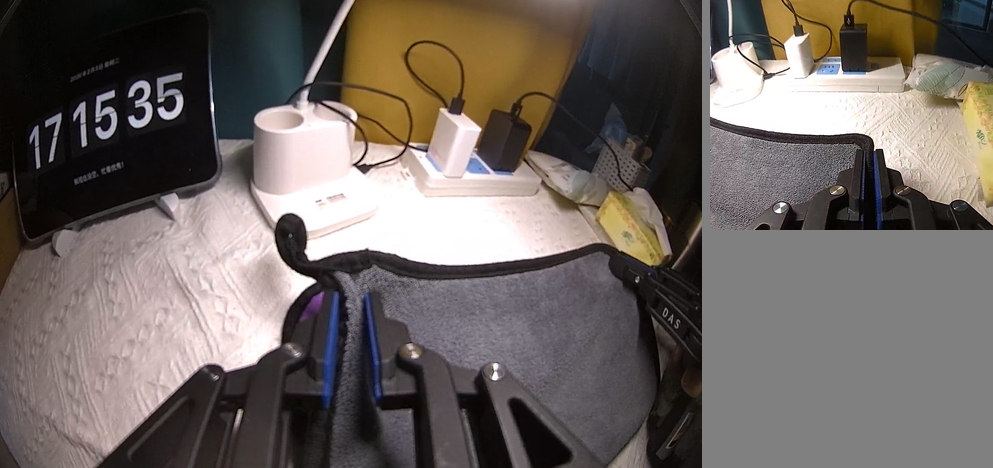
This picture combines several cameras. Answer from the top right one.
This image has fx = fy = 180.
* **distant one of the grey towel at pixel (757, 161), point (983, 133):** The grey towel at pixel (757, 161).
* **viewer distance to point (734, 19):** 0.289 metres.
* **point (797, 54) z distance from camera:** 0.243 metres.
